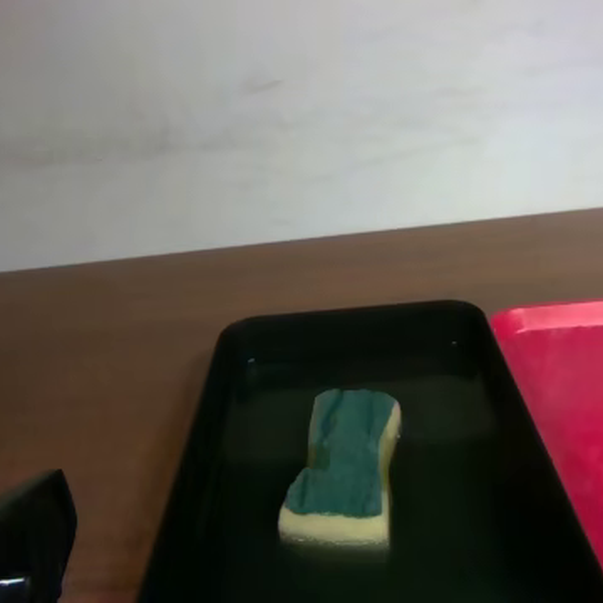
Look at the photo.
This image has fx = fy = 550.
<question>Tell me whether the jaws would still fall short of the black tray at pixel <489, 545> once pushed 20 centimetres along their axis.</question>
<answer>No</answer>
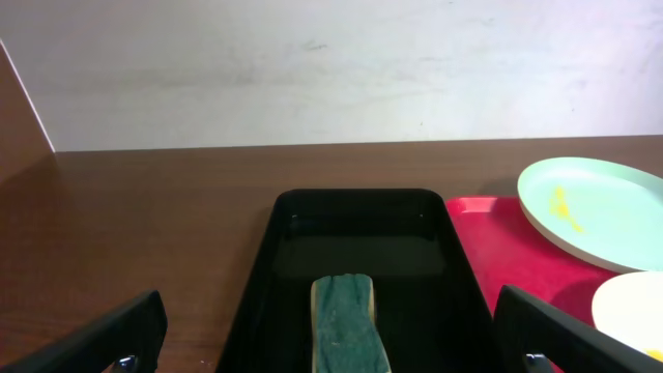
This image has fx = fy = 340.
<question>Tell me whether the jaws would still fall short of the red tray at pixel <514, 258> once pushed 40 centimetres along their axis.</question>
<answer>No</answer>
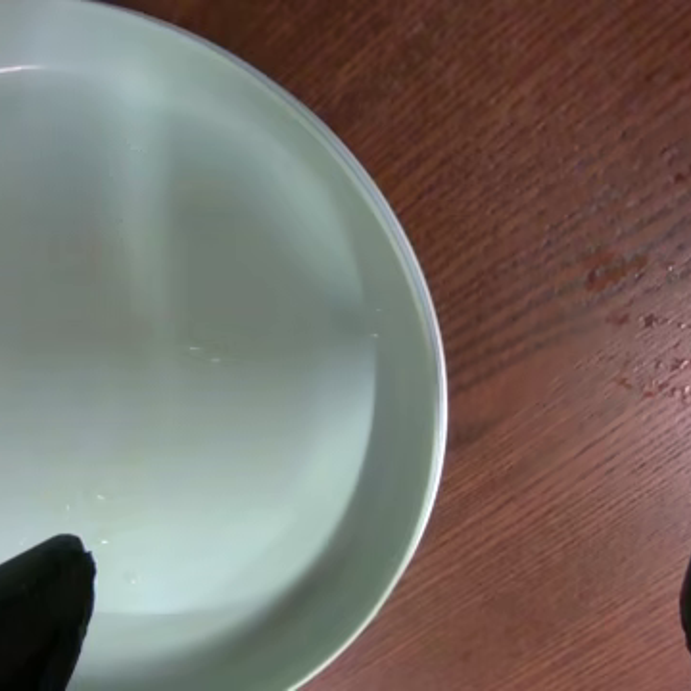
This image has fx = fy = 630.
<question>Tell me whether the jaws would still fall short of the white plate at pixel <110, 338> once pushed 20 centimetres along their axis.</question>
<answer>No</answer>
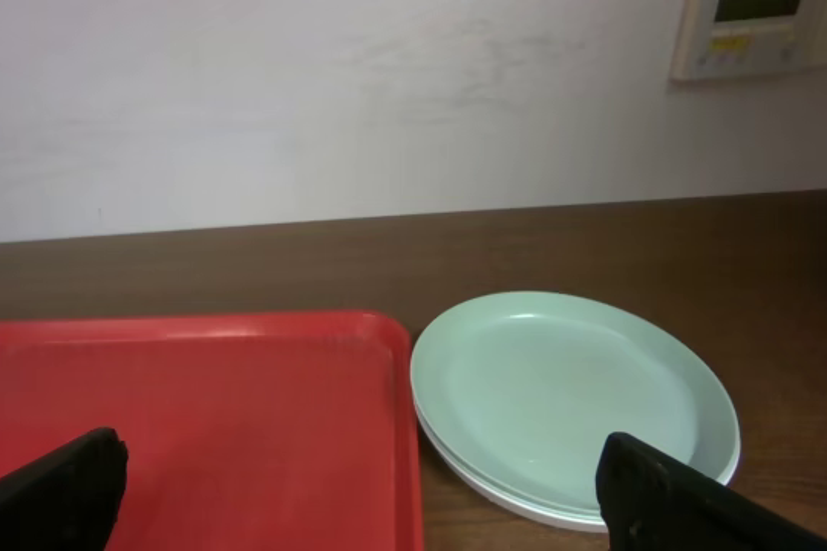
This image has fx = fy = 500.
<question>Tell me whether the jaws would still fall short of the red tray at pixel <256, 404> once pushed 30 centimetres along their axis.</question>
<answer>No</answer>
